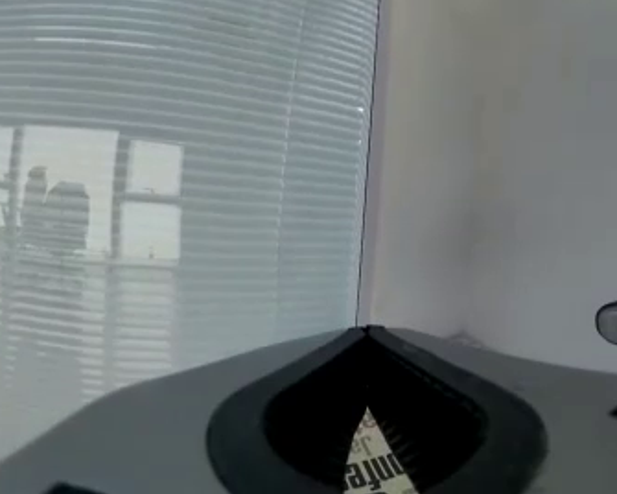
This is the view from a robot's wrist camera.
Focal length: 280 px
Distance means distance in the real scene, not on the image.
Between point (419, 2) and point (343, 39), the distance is 22.7 cm.
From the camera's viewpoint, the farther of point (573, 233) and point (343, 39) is point (343, 39).
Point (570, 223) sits 36.2 cm from the camera.
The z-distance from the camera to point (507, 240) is 49.9 cm.
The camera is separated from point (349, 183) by 50.2 cm.
